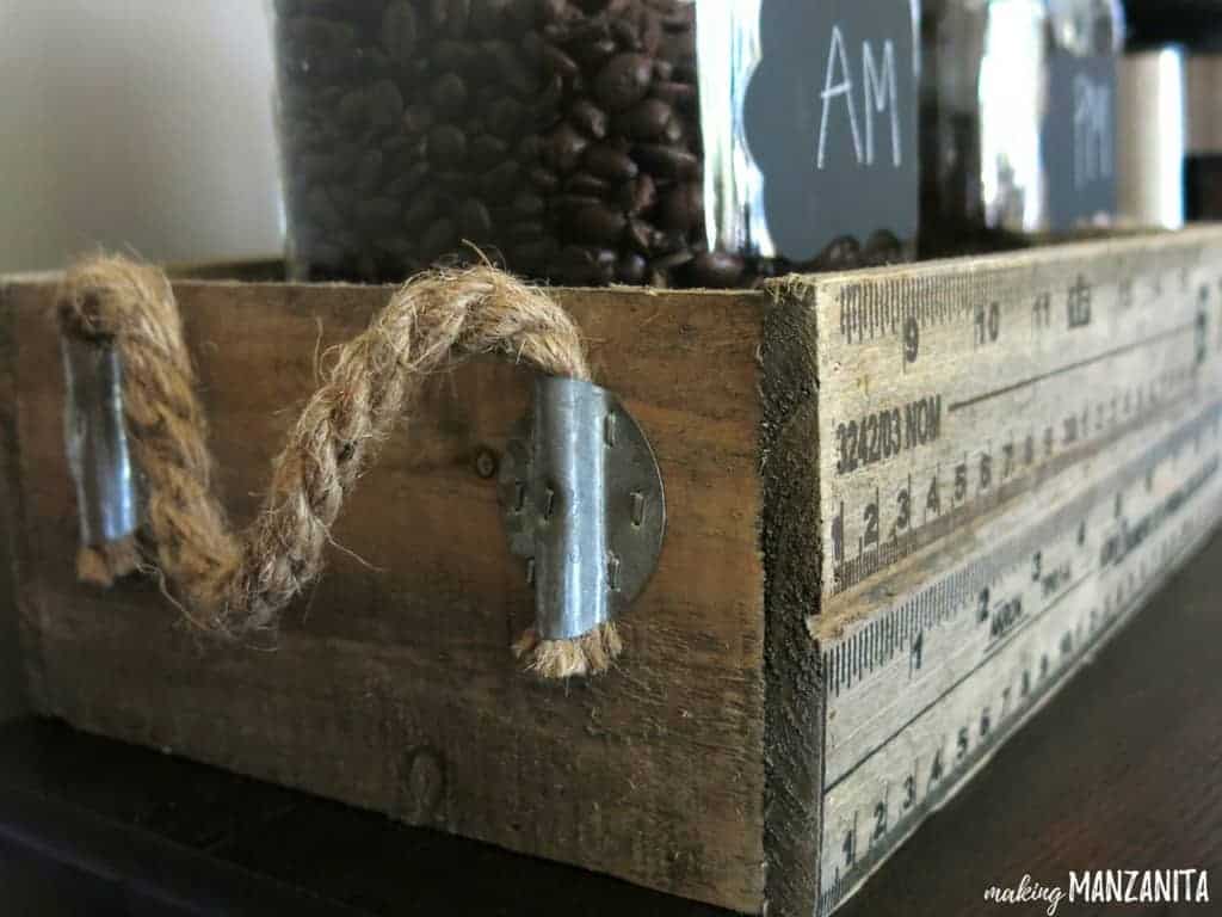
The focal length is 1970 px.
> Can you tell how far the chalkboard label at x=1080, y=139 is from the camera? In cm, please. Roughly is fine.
Around 41 centimetres
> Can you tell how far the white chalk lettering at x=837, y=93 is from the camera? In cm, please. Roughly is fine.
Around 29 centimetres
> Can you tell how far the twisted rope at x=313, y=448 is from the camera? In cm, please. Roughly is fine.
Around 25 centimetres
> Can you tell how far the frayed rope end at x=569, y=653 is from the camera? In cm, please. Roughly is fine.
Around 25 centimetres
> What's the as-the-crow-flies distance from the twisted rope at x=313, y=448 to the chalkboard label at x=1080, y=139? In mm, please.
Around 219 millimetres
